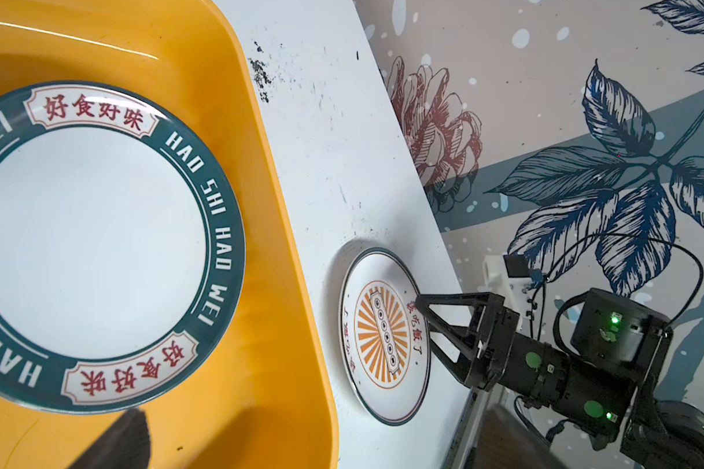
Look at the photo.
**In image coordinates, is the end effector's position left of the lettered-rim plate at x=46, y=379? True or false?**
false

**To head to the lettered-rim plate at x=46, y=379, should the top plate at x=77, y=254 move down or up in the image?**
down

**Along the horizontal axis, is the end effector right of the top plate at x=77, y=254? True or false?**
true

